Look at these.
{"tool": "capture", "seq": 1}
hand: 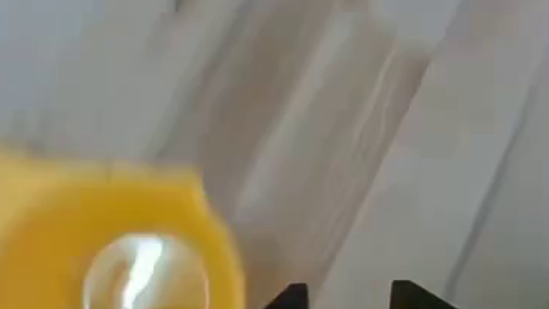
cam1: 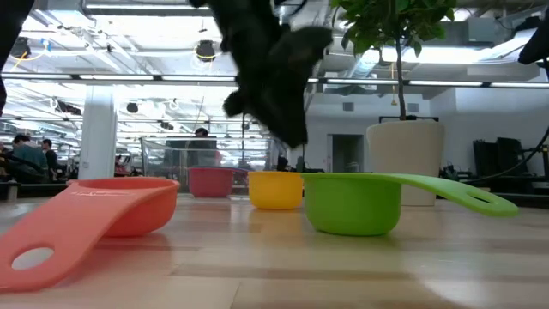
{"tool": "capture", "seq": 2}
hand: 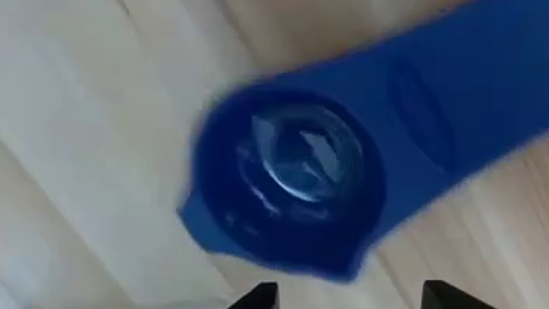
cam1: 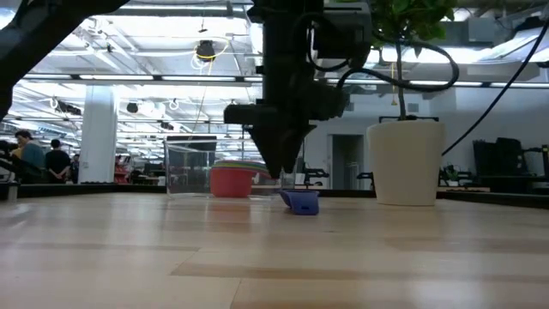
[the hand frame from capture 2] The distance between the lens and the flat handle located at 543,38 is 11.1 centimeters.
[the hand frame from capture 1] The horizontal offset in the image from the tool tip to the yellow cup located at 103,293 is 7.9 centimeters to the left.
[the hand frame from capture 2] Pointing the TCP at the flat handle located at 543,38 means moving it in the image up.
